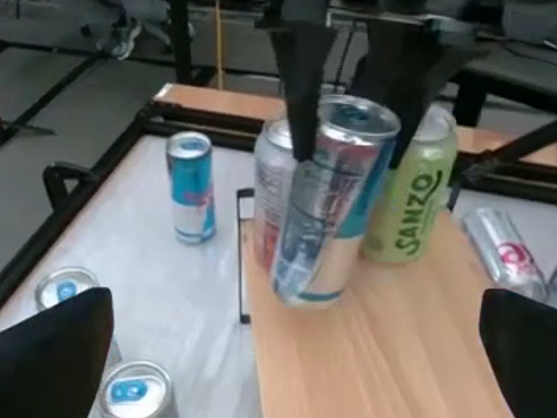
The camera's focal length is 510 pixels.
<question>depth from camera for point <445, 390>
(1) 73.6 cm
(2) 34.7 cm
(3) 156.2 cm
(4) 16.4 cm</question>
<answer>(2)</answer>
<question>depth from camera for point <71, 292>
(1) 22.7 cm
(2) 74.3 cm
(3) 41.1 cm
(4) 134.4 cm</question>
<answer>(3)</answer>
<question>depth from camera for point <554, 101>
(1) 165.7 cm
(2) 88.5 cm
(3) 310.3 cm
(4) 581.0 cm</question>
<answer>(2)</answer>
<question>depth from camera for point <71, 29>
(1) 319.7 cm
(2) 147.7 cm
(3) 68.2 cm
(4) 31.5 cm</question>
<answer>(1)</answer>
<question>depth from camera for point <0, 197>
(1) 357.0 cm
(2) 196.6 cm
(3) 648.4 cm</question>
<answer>(2)</answer>
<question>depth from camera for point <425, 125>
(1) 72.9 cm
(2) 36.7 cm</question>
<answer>(2)</answer>
